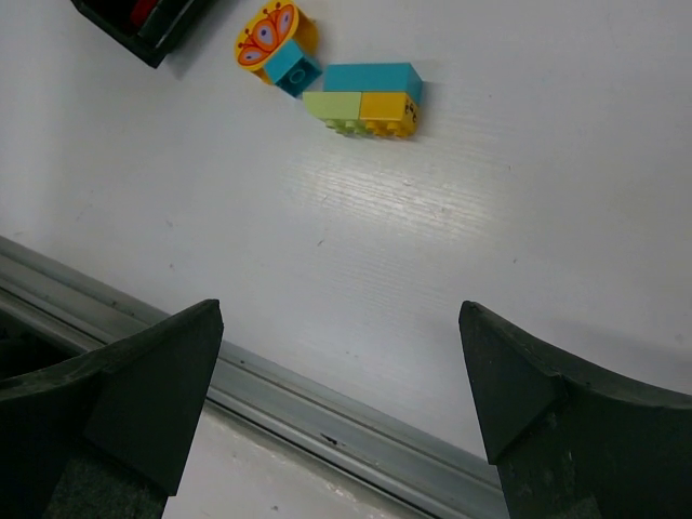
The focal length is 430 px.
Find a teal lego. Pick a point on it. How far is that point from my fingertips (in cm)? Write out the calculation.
Where the fingertips would meet: at (338, 311), depth ~ 14.9 cm
Teal lego: at (292, 69), depth ~ 32.0 cm
Ahead = object depth - fingertip depth = 32.0 - 14.9 = 17.1 cm
Right of the fingertips ~ -4.2 cm
Down from the fingertips ~ -16.0 cm
Straight-line distance = sqrt(ahead**2 + right**2 + down**2) = sqrt(17.1**2 + (-4.2)**2 + (-16.0)**2) = 23.8 cm
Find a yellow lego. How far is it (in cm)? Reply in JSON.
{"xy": [387, 112], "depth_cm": 28.3}
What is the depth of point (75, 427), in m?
0.073
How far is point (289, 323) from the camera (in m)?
0.349
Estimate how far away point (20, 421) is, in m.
0.061
